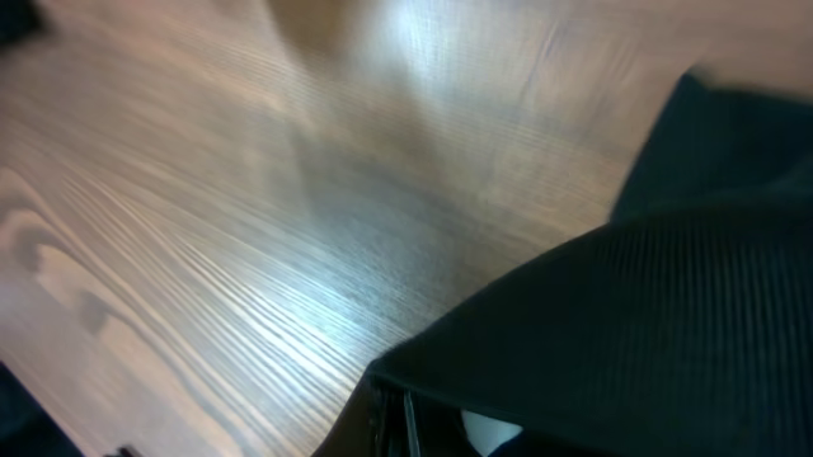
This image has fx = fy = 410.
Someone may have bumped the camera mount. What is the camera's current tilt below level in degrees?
64
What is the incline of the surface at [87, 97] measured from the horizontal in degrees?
0
